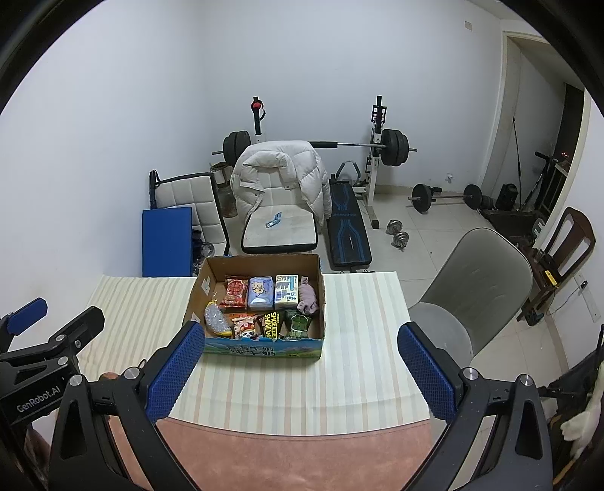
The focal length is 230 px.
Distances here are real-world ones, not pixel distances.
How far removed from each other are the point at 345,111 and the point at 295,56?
0.67 m

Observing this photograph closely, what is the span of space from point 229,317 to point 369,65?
2111 mm

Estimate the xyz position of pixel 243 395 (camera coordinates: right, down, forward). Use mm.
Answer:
(-135, 337, 481)

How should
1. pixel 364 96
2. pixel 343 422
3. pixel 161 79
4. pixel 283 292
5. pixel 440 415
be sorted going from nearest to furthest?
pixel 440 415, pixel 343 422, pixel 283 292, pixel 161 79, pixel 364 96

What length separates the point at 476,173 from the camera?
2.02 m

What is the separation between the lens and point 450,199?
7.538 feet

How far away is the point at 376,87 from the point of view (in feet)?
5.11

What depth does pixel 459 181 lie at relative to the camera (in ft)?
7.01

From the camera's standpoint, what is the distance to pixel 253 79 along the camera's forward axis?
1535 millimetres

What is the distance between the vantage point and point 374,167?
1872 millimetres

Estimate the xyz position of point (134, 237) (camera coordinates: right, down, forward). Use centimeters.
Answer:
(-86.4, -9.8, 100.3)

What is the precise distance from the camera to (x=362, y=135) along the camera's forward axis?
74.77 inches

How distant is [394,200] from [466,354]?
6.015ft

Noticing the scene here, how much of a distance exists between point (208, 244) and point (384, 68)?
78.66 inches

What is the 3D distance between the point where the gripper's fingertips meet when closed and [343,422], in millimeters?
465

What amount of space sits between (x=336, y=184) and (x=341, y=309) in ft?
5.47

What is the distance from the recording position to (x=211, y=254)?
1.25 meters

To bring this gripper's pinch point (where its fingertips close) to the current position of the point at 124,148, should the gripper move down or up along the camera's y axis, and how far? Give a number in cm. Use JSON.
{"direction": "up", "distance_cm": 56.9}

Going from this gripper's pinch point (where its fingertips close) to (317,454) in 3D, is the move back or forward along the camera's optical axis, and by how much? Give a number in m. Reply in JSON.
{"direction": "forward", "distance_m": 0.244}

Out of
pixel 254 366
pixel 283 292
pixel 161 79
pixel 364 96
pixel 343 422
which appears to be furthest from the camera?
pixel 364 96

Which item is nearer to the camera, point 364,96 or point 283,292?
point 283,292

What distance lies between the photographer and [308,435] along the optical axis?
409 millimetres

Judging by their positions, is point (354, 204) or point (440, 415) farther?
point (354, 204)

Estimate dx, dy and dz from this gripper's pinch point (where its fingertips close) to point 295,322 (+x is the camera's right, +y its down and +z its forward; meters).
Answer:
(-0.011, 0.127, 0.432)

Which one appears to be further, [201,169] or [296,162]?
[201,169]

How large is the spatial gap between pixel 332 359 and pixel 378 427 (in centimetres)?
21.6

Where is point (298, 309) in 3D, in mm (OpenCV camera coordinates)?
(-4, 138, 599)
